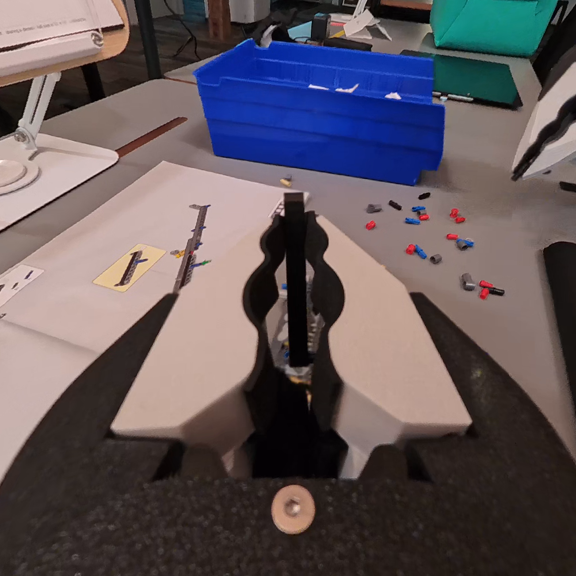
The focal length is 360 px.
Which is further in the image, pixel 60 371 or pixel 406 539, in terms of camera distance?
pixel 60 371

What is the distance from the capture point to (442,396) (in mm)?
70

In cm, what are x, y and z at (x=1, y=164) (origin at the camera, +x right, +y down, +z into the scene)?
(-32.4, -14.4, 40.5)

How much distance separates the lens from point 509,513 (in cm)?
5.4

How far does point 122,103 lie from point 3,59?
34.0 cm

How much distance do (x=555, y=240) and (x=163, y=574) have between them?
17.25 inches

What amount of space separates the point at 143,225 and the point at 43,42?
17.5cm

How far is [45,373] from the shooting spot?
22.2cm

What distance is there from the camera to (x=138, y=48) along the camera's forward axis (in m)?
3.493

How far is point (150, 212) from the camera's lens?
0.365m

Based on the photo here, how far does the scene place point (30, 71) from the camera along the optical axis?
1.004ft

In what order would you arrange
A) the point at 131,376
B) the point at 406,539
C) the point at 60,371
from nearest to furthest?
the point at 406,539
the point at 131,376
the point at 60,371

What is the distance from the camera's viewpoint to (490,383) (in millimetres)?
73

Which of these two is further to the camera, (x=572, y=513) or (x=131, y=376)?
(x=131, y=376)

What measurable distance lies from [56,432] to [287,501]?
0.140 feet

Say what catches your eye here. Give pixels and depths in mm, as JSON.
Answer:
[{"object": "round silver screw", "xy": [292, 510], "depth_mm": 55}]

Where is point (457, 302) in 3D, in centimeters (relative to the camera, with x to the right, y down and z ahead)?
(14.3, 1.0, 29.6)

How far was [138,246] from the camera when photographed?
1.075 feet
